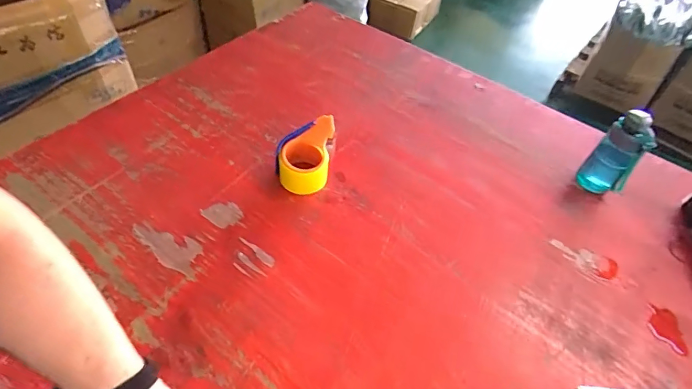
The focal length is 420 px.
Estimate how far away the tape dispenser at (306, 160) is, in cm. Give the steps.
Endpoints: (311, 121), (311, 194)
Real size ≈ 14.0 cm
Size in the image = 194 - 121 = 73 px
Distance = focal length × real size / size in the image = 420 × 14.0 / 73 = 80.5 cm
